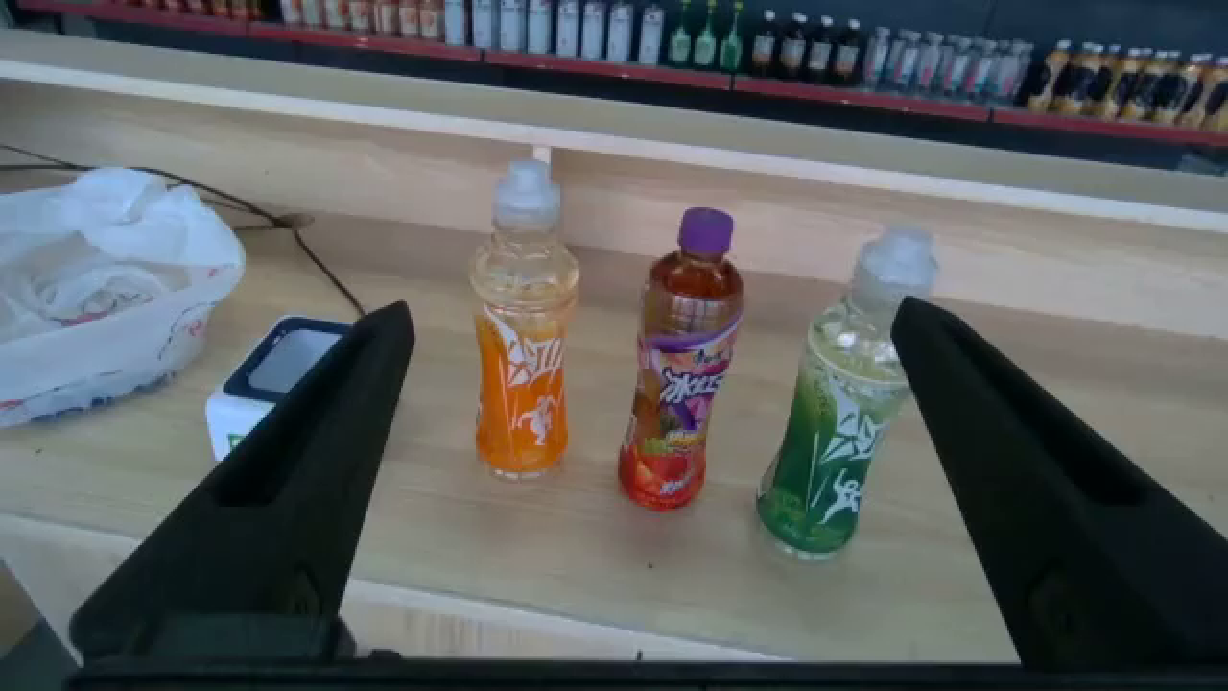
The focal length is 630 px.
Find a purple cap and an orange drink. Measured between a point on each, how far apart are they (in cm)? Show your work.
Purple cap: at (707, 233), depth: about 27.5 cm
Orange drink: at (526, 365), depth: about 37.8 cm
Gap in the image plane: about 11.2 cm
Depth gap = 37.8 - 27.5 = 10.3 cm
Straight-line distance = sqrt(gap in the image plane^2 + depth gap^2) = sqrt(11.2^2 + 10.3^2) = 15.2 cm
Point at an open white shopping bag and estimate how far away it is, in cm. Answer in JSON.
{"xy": [96, 279], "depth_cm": 58.2}
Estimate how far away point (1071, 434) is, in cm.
8.8
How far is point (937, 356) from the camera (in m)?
0.112
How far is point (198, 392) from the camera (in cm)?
48.9
